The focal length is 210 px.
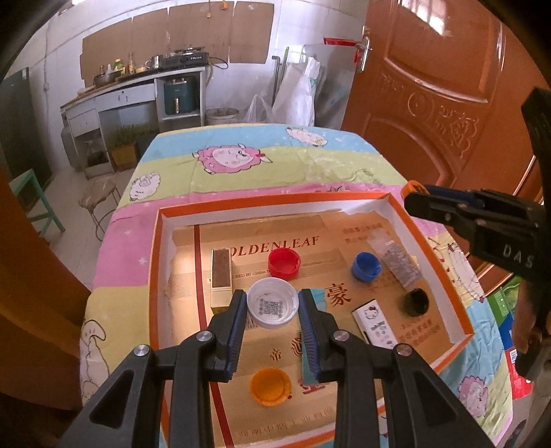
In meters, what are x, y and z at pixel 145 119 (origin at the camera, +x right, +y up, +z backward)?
(-1.078, 1.023, -1.323)

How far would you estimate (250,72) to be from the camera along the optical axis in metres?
1.43

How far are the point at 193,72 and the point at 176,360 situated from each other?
1.68 m

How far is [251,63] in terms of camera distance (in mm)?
1365

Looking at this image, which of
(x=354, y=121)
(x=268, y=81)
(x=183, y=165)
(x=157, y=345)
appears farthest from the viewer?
(x=268, y=81)

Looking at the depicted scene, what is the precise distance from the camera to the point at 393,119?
0.61 metres

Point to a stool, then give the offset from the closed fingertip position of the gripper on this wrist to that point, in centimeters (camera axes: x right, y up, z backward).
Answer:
(98, 193), offset (-90.8, 28.1, -66.9)

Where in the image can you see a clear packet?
[396, 262]

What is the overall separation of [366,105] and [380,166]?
566 millimetres

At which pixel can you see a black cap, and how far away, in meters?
[415,302], 0.179 meters

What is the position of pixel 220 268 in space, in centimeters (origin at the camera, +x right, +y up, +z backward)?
(-4.5, -2.4, -17.5)

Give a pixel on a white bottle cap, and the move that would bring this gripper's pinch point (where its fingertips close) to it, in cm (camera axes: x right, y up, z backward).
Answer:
(273,302), offset (0.0, -0.2, 0.8)

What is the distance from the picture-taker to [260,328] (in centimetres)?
16.5

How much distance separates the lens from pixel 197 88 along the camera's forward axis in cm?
116.7

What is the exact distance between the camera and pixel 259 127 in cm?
44.4

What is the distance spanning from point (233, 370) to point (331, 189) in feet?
0.93

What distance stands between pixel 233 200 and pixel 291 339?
148 mm

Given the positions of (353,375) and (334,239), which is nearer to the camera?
(353,375)

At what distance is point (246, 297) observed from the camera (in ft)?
0.38

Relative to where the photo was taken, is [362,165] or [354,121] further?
[354,121]

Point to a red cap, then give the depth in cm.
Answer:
[284,264], 20.0 cm

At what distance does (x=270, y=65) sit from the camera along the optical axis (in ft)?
4.64

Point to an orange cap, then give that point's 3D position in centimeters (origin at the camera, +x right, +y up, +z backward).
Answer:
[270,386], at (-0.2, -10.8, -13.0)
